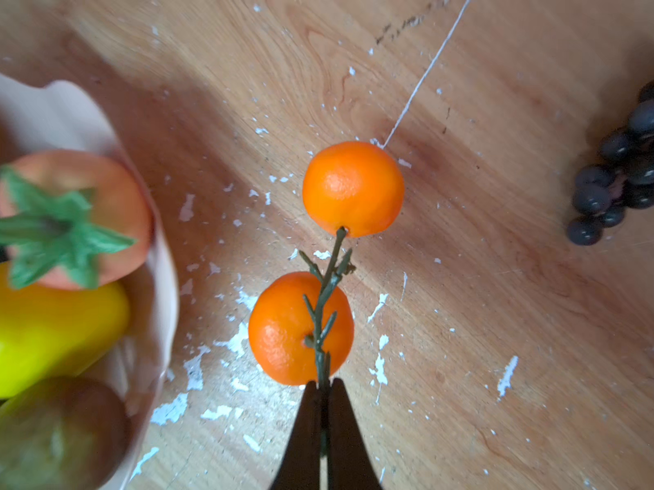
1. I'd like to know how much farther the point at (408, 249) is than the point at (348, 453) from where the camera is. Tell me briefly.
Around 13.3 cm deeper.
2. I'd like to know how much farther the point at (646, 265) is than the point at (327, 199) from where the camera is. Tell me briefly.
Around 8.5 cm deeper.
3. I'd like to know how much farther the point at (472, 282) is than the point at (85, 177) from where the camera is. Tell me briefly.
Around 8.9 cm deeper.
4. What's the camera depth reading for the point at (359, 410)? Answer in a sentence.
The point at (359, 410) sits about 20.3 cm away.
5. Please compute the straight-line distance between the point at (472, 282) and the point at (646, 265). Tell me briefly.
Looks like 12.2 cm.
